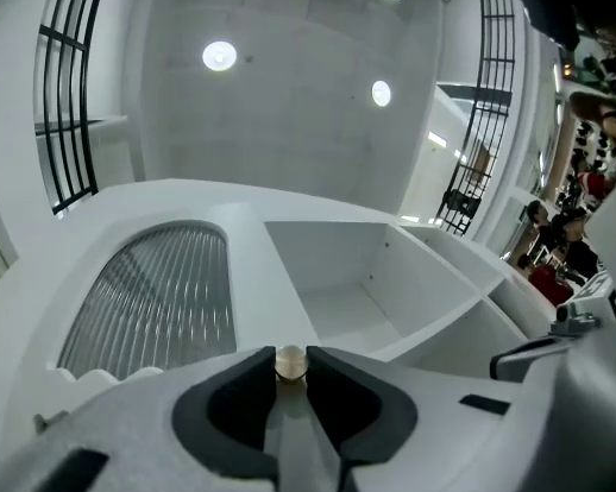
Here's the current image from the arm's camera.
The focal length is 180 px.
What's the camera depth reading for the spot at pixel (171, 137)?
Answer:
294cm
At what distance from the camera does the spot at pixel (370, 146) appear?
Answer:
428cm
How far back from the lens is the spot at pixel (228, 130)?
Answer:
342cm
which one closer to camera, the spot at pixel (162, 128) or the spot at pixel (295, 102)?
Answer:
The spot at pixel (162, 128)
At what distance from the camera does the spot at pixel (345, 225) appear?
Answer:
46cm
